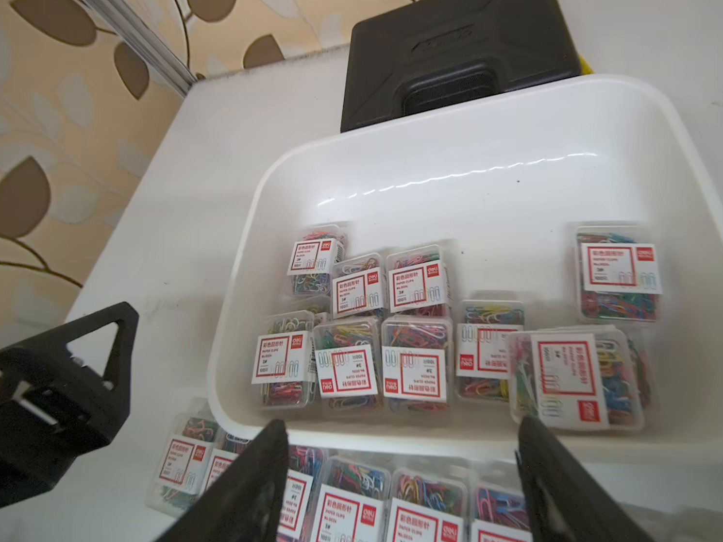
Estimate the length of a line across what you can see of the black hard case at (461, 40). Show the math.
Actual size ≈ 23.0 cm
Opposite edges: (347, 68), (563, 16)
Apparent size = √((563 - 347)² + (68 - 16)²) = 222 px
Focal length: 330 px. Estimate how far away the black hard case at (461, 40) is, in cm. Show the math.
Depth = focal length × actual size / apparent size = 330 × 23.0 / 222 = 34.2 cm
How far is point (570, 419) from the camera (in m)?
0.185
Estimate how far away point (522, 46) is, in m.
0.306
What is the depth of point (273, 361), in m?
0.262
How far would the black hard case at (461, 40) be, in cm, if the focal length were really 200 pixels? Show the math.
Depth = focal length × actual size / apparent size = 200 × 23.0 / 222 = 20.7 cm
